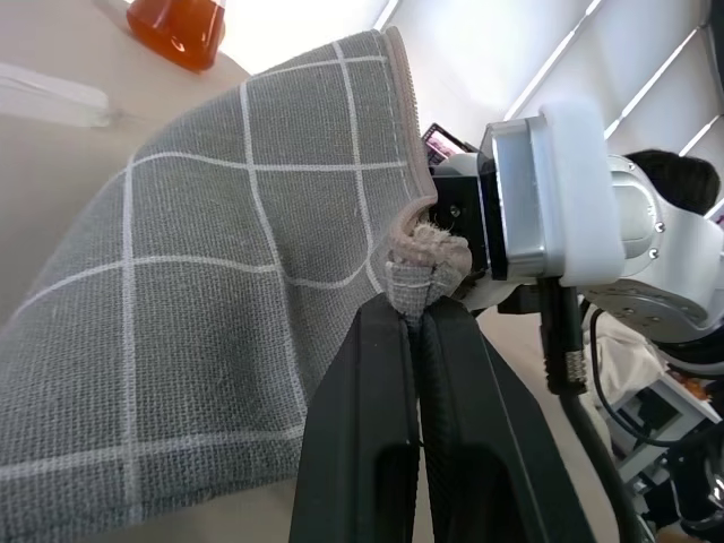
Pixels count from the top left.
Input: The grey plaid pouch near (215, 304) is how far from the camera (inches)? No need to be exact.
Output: 4 in or so.
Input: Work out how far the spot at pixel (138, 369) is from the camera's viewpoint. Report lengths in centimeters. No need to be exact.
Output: About 8 cm from the camera.
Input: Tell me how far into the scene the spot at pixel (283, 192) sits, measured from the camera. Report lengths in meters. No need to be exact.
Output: 0.13 m or so.
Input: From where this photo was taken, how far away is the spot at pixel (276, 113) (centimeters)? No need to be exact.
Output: 14 cm from the camera.
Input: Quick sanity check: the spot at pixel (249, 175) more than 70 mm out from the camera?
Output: Yes.
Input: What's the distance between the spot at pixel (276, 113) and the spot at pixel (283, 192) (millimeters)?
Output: ~30 mm
